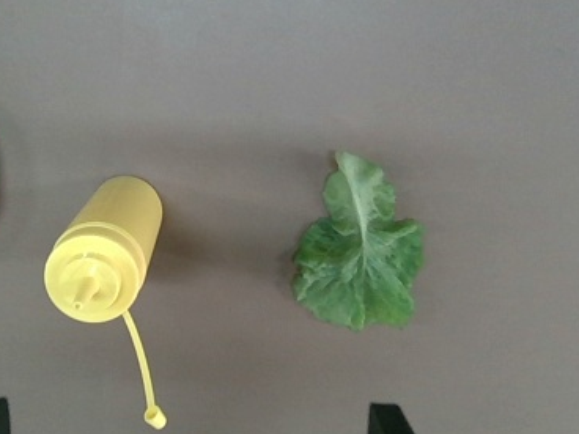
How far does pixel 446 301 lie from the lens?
58.9cm

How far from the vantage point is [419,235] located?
0.560 meters

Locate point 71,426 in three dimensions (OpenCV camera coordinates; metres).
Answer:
(-0.219, 0.211, 0.599)

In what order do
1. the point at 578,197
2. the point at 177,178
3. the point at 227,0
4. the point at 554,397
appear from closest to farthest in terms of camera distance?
the point at 227,0, the point at 177,178, the point at 578,197, the point at 554,397

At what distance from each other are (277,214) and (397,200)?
10.8cm

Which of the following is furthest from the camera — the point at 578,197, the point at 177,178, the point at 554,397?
the point at 554,397

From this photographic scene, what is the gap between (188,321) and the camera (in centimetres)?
57.5

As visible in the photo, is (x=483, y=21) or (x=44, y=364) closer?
(x=483, y=21)

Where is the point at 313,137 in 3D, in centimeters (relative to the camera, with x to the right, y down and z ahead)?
(2.0, -6.9, 53.3)

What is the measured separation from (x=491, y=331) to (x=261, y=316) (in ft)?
0.721

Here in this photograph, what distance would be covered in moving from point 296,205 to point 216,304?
121 millimetres

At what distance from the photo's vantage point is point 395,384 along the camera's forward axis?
612mm

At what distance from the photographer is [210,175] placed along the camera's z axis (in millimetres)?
535

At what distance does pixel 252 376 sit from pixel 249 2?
0.348 m

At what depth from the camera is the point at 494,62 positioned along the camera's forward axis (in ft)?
1.725

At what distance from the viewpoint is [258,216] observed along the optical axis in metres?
0.550

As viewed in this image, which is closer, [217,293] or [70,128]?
[70,128]

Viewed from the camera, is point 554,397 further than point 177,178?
Yes

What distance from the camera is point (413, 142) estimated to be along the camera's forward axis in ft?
1.776

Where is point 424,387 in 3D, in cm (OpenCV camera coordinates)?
(13.0, 16.7, 61.5)

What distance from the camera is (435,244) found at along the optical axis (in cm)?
57.2

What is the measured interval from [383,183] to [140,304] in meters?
0.249

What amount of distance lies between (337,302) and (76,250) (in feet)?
0.886
